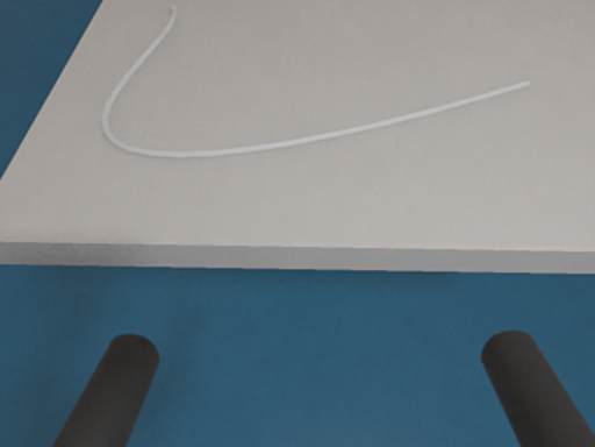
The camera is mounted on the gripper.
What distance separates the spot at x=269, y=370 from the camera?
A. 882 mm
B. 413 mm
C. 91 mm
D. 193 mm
A. 882 mm
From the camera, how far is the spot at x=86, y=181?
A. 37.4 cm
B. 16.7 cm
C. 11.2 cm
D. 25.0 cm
D. 25.0 cm
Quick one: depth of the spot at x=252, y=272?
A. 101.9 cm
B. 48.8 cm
A. 101.9 cm
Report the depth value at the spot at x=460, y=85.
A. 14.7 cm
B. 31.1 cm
B. 31.1 cm
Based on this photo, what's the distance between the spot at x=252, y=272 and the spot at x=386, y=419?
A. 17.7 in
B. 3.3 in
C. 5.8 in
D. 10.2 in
A. 17.7 in
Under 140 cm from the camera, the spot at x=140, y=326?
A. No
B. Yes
B. Yes
